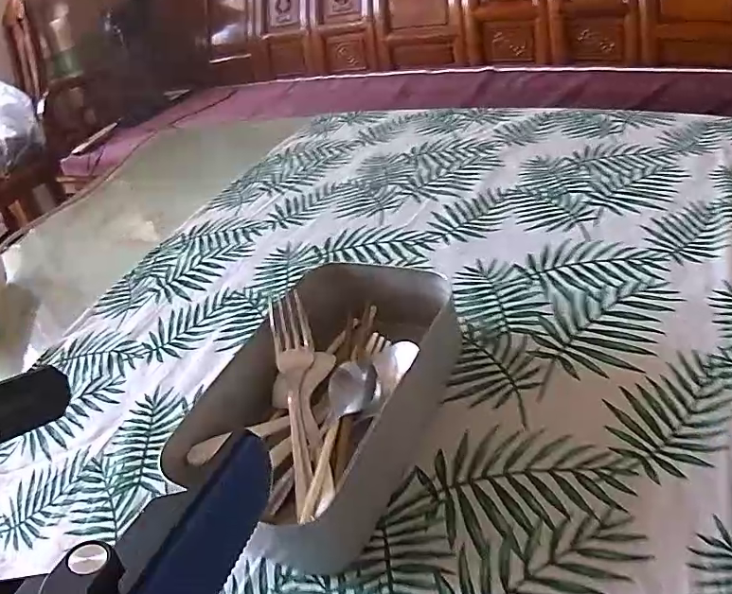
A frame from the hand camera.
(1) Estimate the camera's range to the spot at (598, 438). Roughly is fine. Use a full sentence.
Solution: Seen from the camera, the spot at (598, 438) lies at a depth of 0.31 meters.
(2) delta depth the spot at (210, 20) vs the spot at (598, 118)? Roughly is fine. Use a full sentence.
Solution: Along the viewing axis, the spot at (210, 20) lies beyond the spot at (598, 118) by 1.12 meters.
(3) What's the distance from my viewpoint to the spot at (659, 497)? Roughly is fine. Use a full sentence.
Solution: Seen from the camera, the spot at (659, 497) lies at a depth of 0.27 meters.
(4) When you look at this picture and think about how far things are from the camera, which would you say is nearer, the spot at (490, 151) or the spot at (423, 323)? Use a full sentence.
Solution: Between the spot at (423, 323) and the spot at (490, 151), the nearer to the camera turns out to be the spot at (423, 323).
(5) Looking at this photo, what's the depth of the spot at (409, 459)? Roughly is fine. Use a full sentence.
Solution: From the viewpoint of this photo, the spot at (409, 459) is 0.34 meters away.
